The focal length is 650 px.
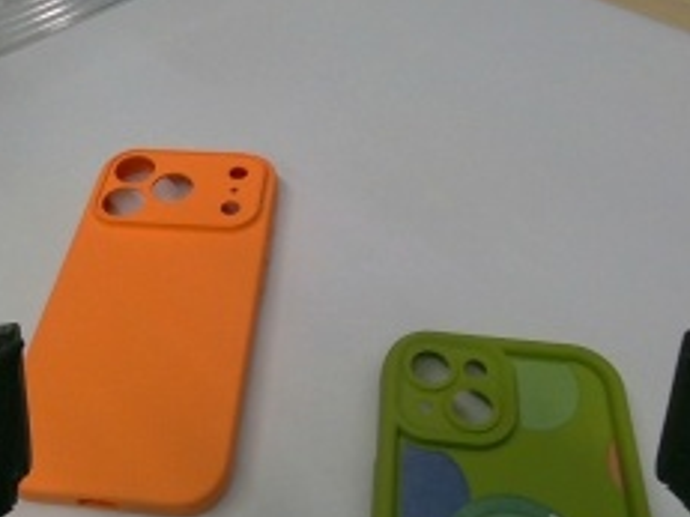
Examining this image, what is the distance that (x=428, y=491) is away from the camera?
7.24 inches

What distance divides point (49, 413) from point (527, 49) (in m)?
0.291

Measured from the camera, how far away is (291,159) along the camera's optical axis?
0.958 ft

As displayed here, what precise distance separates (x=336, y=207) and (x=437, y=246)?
0.147ft

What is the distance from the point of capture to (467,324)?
0.236m

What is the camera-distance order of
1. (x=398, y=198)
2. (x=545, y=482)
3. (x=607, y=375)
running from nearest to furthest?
(x=545, y=482)
(x=607, y=375)
(x=398, y=198)

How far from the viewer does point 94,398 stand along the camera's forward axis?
19.7 cm

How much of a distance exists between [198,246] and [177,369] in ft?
0.174

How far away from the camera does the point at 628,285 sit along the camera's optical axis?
251mm

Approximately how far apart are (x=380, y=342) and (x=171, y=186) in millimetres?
107

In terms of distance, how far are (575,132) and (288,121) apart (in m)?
0.131

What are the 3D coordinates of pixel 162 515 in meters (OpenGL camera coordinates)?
(-0.054, -0.077, -0.185)

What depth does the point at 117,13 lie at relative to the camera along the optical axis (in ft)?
1.222

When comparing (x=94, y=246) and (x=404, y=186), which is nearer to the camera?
(x=94, y=246)

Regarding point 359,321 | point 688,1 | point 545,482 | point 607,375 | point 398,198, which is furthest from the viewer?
point 688,1

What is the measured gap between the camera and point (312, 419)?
8.22 inches

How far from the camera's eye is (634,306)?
245 mm

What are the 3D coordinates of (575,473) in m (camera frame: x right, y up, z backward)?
(0.066, -0.062, -0.190)

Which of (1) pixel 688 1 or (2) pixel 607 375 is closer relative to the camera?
(2) pixel 607 375

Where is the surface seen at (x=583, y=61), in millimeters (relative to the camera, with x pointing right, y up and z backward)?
(119, 99, -347)

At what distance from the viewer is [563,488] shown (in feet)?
0.613

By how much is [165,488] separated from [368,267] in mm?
113

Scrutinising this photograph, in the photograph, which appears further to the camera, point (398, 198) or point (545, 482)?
point (398, 198)
